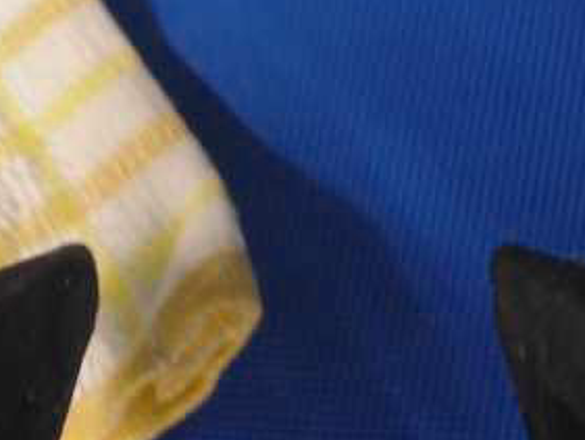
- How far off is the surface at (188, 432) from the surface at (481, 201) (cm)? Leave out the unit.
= 5.3
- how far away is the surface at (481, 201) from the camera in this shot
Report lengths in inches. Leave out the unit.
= 7.6
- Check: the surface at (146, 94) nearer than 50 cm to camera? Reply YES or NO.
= YES
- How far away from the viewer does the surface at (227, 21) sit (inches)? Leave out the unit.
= 8.1
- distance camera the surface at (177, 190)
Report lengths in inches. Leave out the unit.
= 7.4
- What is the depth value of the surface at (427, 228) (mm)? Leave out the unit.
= 193
